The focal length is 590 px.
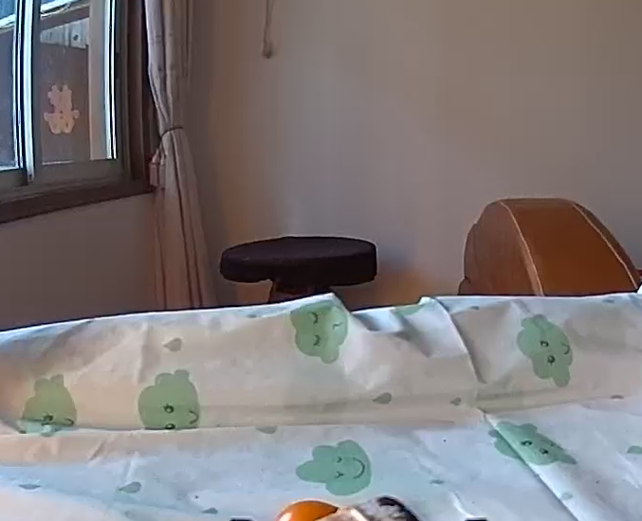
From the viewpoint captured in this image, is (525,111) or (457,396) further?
(525,111)

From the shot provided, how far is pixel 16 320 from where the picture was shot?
1.543 meters

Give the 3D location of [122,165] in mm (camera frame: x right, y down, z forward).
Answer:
(-800, -413, 2257)

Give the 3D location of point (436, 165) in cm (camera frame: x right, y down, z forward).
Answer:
(48.9, -42.3, 246.0)

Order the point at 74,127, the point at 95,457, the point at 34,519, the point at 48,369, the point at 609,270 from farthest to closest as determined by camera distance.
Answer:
the point at 74,127
the point at 609,270
the point at 48,369
the point at 95,457
the point at 34,519

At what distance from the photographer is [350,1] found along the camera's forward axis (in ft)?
7.926

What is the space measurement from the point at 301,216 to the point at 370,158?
1.317ft

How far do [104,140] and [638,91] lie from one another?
2.251 meters

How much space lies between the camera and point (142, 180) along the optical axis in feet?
7.634

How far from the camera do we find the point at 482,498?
0.279m

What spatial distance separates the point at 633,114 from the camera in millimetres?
2243

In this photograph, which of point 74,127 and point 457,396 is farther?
point 74,127

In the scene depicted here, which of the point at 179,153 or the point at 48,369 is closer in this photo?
the point at 48,369

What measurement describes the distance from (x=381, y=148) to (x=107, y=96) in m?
1.173

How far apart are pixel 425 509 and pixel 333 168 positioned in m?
2.339

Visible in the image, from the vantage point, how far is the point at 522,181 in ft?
7.864

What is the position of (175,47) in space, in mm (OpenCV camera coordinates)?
(-594, -900, 2241)

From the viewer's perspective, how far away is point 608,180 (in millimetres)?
2314

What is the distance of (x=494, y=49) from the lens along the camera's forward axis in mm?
2330

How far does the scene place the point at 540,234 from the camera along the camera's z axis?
4.511 ft

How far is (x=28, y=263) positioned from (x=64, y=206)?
261 mm

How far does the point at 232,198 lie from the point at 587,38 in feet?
5.735

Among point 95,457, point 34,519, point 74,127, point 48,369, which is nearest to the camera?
point 34,519
